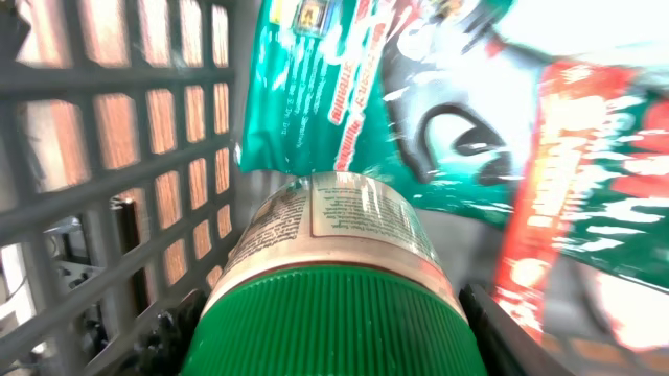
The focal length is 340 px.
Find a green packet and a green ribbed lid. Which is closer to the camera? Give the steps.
Green packet: at (393, 92), depth ≈ 17.1 cm
Green ribbed lid: at (324, 319), depth ≈ 6.1 cm
Comparison: 6.1 < 17.1
Answer: green ribbed lid
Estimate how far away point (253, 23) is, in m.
0.177
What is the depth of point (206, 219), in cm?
18.2
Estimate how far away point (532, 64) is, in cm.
15.8
